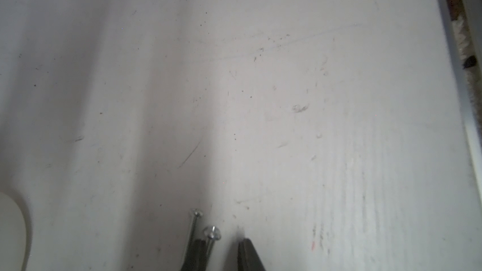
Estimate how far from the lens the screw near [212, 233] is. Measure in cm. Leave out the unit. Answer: 10.6
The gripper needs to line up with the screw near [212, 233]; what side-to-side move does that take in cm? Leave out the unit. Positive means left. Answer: +0.6
